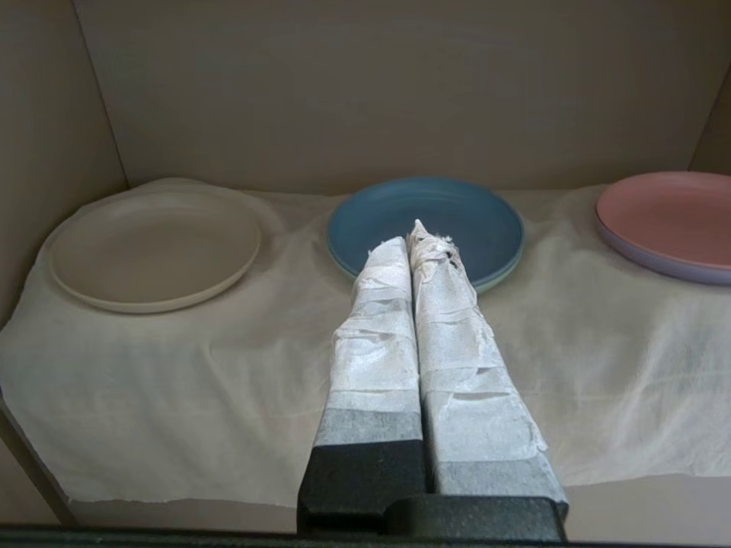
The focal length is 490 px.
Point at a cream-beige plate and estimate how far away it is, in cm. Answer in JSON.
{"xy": [155, 249], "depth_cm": 51.7}
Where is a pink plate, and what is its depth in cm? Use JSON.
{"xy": [711, 222], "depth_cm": 52.0}
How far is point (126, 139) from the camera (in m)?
0.647
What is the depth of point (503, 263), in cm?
44.5
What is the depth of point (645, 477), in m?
0.536
